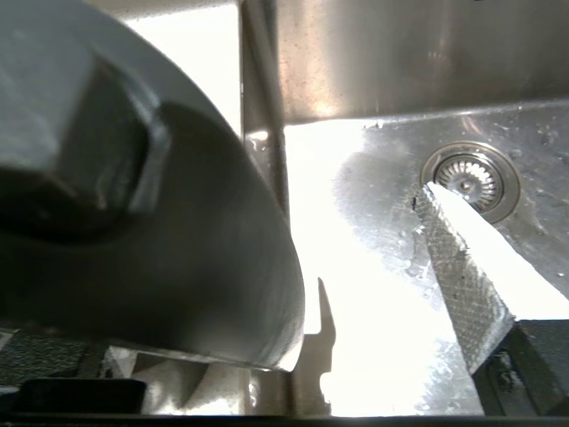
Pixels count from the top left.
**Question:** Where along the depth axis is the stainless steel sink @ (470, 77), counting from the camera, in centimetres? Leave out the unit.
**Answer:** 47.1

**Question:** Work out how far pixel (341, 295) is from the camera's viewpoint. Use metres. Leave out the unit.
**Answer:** 0.451

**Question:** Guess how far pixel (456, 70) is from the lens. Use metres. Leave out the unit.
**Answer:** 0.459

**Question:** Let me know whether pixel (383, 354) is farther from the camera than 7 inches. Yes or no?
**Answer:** Yes

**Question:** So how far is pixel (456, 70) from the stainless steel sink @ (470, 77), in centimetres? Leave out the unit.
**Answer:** 2.6

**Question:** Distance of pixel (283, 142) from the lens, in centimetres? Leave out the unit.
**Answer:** 51.3

